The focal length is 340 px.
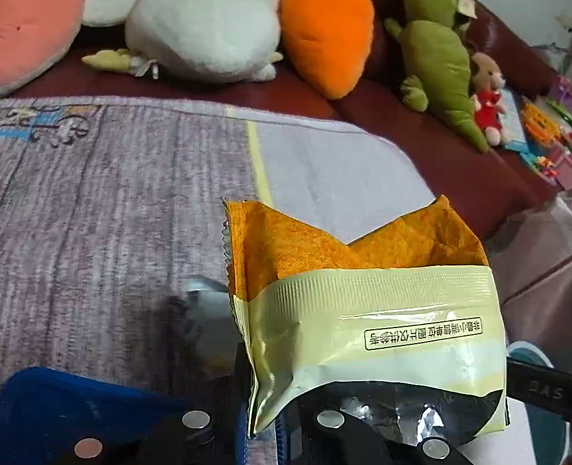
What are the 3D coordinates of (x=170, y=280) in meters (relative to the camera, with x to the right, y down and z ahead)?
(-0.083, 0.033, 0.235)

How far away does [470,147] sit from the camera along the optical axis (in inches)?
31.07

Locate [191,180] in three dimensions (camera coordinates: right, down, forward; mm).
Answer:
(-87, -50, 309)

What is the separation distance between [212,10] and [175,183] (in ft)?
1.022

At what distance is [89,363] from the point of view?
0.177 meters

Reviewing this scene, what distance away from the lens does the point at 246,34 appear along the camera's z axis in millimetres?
462

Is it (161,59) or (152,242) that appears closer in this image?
(152,242)

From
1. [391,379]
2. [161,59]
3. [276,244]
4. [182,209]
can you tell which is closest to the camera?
[391,379]

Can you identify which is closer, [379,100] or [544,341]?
[544,341]

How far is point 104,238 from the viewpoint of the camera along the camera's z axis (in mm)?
237

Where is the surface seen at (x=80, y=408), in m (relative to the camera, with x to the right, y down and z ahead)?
(-0.104, 0.088, 0.135)

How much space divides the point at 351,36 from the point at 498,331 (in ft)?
2.570

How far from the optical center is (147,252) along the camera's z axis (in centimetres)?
24.2

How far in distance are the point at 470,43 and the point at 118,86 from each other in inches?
46.63

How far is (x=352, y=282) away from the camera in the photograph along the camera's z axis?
0.299 ft

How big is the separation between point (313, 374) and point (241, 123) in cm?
35.7

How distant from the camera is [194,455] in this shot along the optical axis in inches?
2.50

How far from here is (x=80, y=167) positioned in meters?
0.274

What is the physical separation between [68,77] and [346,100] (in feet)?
1.945

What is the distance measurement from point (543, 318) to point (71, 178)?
70.9 centimetres

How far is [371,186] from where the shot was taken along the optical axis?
15.47 inches

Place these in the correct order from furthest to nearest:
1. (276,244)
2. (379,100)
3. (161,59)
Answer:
1. (379,100)
2. (161,59)
3. (276,244)

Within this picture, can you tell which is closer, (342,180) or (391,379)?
(391,379)
